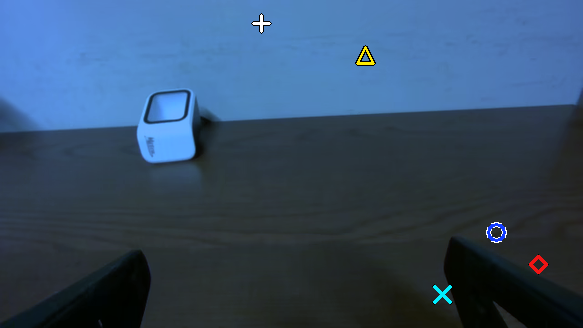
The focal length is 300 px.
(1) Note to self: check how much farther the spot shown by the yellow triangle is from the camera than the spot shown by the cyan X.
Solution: Around 11.7 in
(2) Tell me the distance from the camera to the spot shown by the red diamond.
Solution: Around 11.0 in
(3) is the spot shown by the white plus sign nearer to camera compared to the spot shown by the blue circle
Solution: No
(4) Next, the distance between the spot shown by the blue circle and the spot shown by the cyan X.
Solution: Around 4.5 in
